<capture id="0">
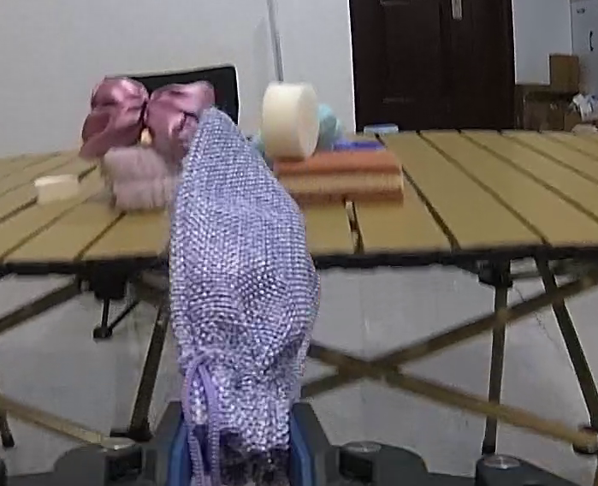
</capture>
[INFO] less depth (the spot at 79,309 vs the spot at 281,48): spot at 79,309
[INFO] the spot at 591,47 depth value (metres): 3.69
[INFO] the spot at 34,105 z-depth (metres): 2.03
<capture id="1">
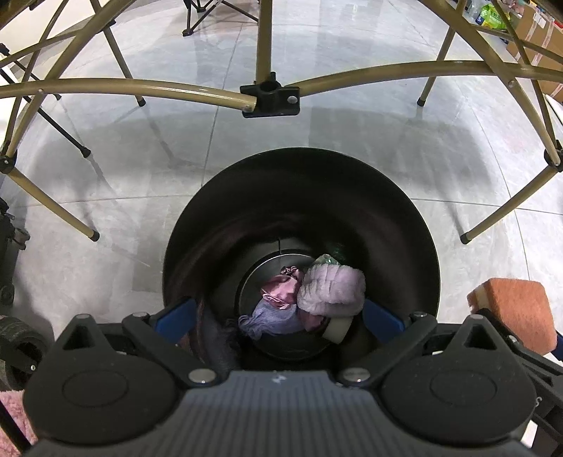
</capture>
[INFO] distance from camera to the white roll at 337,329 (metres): 0.36
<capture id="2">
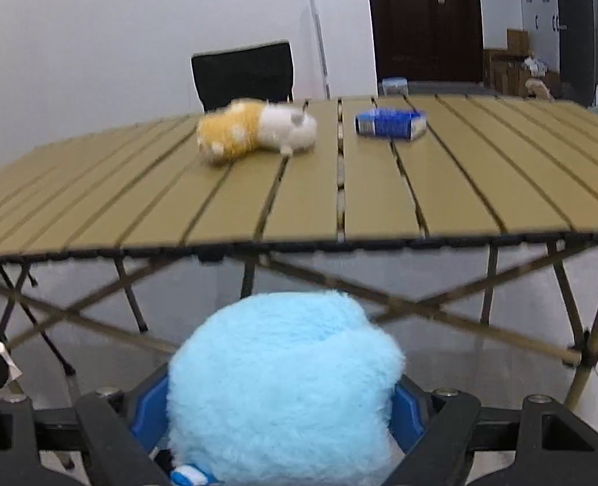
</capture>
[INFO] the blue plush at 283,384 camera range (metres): 0.10
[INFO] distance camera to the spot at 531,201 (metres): 0.31
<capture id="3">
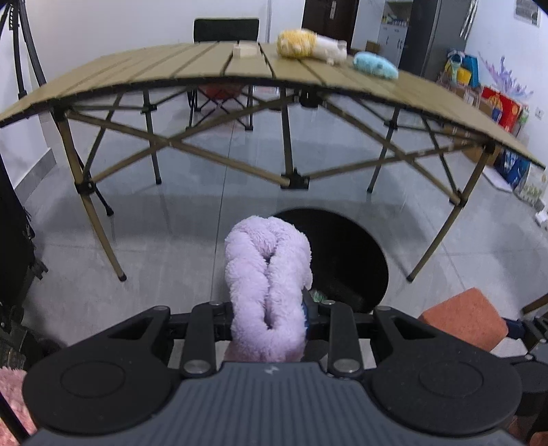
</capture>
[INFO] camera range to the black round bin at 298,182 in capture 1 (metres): 0.25
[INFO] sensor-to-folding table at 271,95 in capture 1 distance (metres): 0.18
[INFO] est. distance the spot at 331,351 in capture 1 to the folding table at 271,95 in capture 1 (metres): 0.35
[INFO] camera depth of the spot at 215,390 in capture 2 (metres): 0.10
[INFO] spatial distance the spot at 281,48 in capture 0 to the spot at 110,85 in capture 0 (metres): 1.55
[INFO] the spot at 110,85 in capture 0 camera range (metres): 0.50
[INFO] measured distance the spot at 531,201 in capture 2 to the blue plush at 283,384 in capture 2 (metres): 0.29
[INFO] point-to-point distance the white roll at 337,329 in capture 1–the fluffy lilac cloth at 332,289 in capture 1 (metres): 0.08
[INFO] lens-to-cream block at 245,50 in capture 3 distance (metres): 0.36
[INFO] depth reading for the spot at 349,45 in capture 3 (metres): 3.21
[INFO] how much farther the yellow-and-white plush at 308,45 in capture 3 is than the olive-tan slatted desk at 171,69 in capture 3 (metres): 0.09
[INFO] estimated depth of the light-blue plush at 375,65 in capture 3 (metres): 0.36
